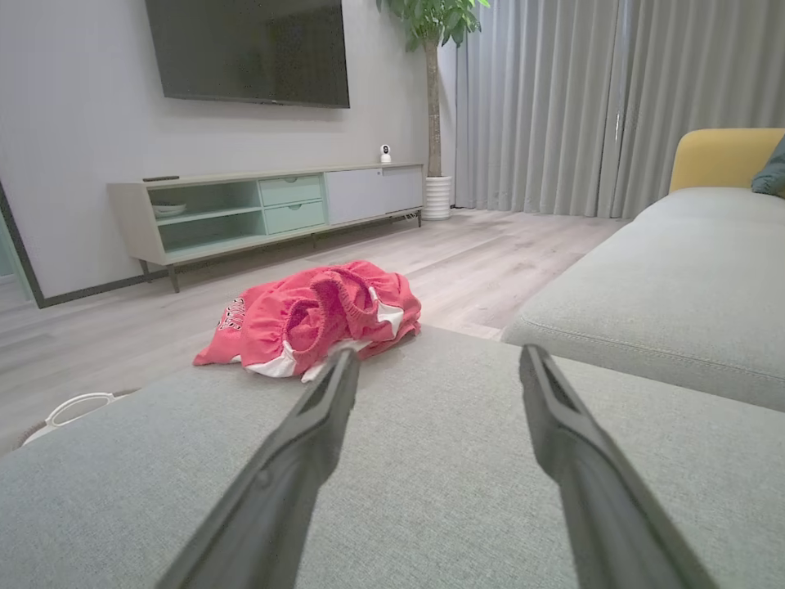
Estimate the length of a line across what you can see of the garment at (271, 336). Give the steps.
Real size ~ 27.8 cm
Opposite edges: (193, 362), (411, 291)
Size in the image = sqrt((411 - 193)**2 + (362 - 291)**2) = 229 px
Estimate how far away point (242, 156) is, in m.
2.351
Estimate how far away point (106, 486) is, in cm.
29.8
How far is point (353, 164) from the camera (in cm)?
304.5
